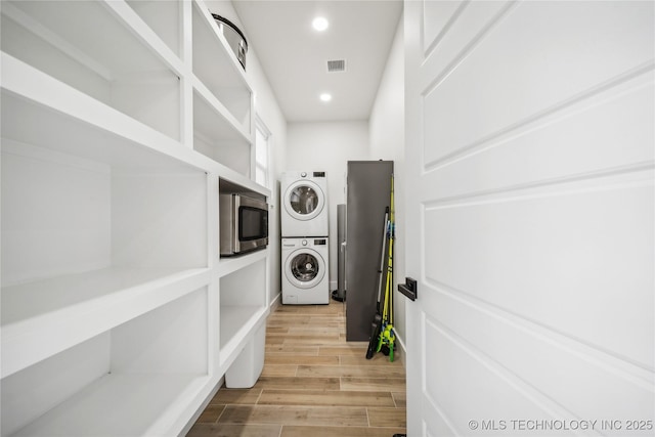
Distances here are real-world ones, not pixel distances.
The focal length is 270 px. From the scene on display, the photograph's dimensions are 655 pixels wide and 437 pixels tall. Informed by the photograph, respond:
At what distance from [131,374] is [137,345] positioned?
0.10m

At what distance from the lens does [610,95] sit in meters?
0.42

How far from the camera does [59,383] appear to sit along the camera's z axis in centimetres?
82

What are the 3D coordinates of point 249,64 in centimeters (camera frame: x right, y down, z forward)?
(-73, -144, 258)

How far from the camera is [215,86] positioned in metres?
1.67

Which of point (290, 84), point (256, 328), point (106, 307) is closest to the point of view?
point (106, 307)

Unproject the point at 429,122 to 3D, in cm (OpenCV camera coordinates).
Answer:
(35, -33, 95)

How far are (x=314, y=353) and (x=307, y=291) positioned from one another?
4.73 ft

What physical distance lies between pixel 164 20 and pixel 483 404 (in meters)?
1.53

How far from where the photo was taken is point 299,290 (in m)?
3.78

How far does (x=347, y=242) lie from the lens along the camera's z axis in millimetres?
2672

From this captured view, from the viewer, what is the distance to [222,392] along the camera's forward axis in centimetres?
182

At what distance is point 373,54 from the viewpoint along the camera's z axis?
285 centimetres

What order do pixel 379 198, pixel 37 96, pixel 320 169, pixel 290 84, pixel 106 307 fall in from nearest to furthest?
1. pixel 37 96
2. pixel 106 307
3. pixel 379 198
4. pixel 290 84
5. pixel 320 169

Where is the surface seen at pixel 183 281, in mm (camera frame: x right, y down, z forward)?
(-435, 192, 832)

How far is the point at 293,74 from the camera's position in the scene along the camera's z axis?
3.17 meters

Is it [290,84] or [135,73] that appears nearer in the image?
[135,73]

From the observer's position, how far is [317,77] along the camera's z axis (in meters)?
3.25

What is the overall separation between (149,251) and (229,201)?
1.25 feet

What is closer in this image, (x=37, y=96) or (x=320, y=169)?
(x=37, y=96)

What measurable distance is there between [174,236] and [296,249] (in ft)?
9.36

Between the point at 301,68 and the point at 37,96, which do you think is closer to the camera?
the point at 37,96

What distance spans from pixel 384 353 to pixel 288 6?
9.82 feet
